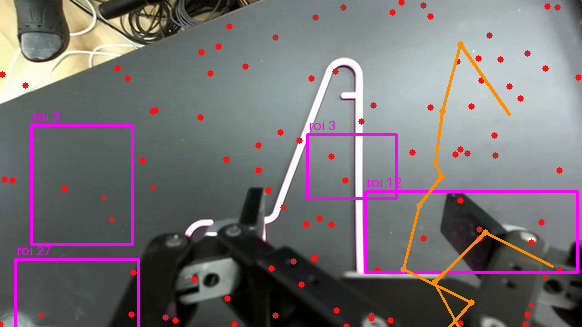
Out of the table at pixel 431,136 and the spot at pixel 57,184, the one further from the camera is the spot at pixel 57,184.
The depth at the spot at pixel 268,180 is 14.5 inches.
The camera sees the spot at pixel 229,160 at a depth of 14.7 inches.
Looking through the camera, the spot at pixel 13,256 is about 16.3 inches away.
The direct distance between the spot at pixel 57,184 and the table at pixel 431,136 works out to 17.1 inches.
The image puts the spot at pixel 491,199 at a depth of 13.2 inches.
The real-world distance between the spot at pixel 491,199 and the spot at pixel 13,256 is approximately 21.9 inches.
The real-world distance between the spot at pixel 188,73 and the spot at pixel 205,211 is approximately 6.2 inches.
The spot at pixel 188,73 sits 14.7 inches from the camera.
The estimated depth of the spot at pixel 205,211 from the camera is 14.9 inches.
